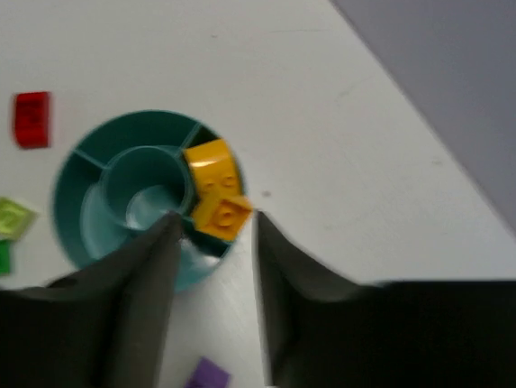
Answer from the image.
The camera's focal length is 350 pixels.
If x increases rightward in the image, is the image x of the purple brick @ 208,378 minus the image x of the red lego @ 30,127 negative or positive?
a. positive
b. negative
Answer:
a
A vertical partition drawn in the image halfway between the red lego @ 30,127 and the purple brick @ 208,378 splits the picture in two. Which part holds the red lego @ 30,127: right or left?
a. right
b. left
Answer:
b
